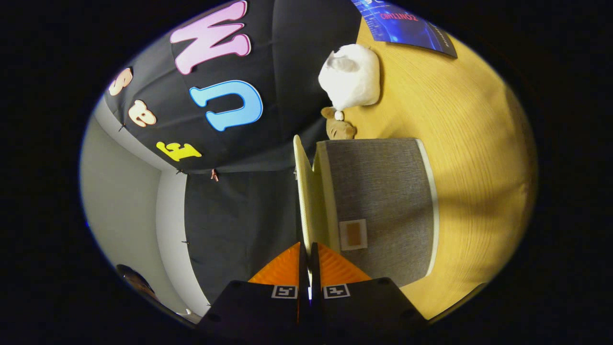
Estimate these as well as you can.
The depth of the grey storage box located at (383,206) is 6.6 inches.
From where the picture was taken, the surface at (386,151) is about 7.3 inches away.
The difference in camera distance, the surface at (244,171) minus the surface at (260,291), is 43.1 inches.
In camera coordinates, the surface at (352,225) has a depth of 6.4 inches.
